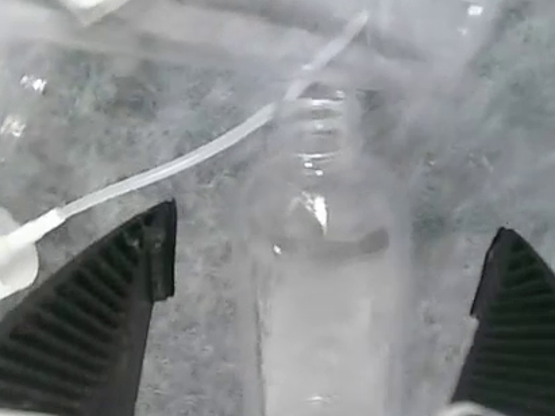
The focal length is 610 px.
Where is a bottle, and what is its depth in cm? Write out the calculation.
Pixel: (323, 262)
Opposite edges: (241, 268), (408, 268)
Size in the image = 408 - 241 = 167 px
Real size ≈ 4.7 cm
Depth = focal length · real size / size in the image = 610 · 4.7 / 167 = 17.2 cm
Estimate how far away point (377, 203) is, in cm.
16.2
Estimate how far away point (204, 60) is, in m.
0.146
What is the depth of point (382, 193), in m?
0.161
